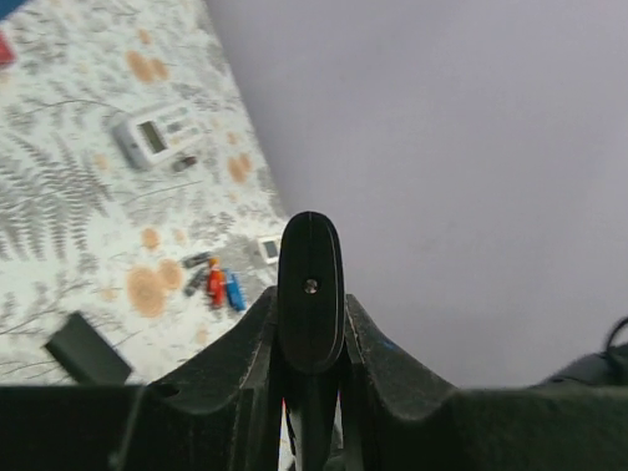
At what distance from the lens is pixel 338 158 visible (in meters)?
0.785

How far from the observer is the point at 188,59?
0.651 meters

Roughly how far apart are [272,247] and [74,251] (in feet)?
0.976

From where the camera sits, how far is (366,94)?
757 millimetres

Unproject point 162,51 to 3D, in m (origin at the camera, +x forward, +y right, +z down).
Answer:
(0.594, -0.183, -0.223)

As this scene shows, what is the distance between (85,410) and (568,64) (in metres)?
0.770

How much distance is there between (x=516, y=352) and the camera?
2.453 feet

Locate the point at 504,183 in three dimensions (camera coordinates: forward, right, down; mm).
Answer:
(716, 279, -76)

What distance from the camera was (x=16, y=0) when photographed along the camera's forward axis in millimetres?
136

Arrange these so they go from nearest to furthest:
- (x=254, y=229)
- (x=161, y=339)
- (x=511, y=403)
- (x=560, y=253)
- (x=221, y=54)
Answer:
(x=511, y=403) → (x=161, y=339) → (x=254, y=229) → (x=560, y=253) → (x=221, y=54)

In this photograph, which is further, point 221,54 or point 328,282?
point 221,54

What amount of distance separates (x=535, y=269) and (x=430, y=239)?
0.521ft

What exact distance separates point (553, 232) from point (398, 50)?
1.159 feet

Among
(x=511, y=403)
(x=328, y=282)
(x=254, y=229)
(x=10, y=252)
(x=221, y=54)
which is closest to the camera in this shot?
(x=511, y=403)

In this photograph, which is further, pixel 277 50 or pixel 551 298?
pixel 277 50

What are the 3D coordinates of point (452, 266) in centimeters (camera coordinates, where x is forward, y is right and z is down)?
(75.6, 21.6, 4.7)

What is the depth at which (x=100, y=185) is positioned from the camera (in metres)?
0.418

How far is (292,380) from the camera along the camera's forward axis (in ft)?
0.335

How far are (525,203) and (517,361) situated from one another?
9.68 inches

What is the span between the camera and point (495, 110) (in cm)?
70.5

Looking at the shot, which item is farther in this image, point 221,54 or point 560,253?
point 221,54

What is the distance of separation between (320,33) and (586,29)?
376 millimetres

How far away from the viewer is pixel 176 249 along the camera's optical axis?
19.00 inches
